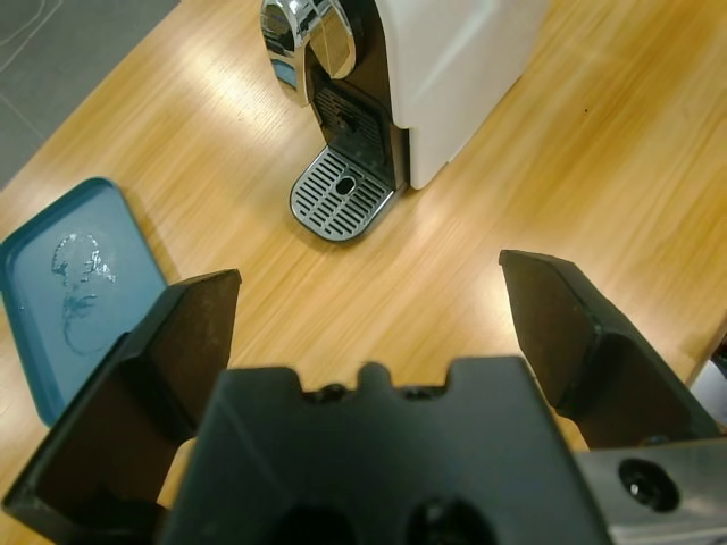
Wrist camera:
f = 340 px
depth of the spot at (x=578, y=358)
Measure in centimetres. 7.8
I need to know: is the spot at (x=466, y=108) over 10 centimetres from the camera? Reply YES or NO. YES
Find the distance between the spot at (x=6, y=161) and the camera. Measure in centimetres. 140.7
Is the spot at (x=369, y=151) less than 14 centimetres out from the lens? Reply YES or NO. NO
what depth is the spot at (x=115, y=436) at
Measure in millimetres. 67
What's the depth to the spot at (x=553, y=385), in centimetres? 8.8
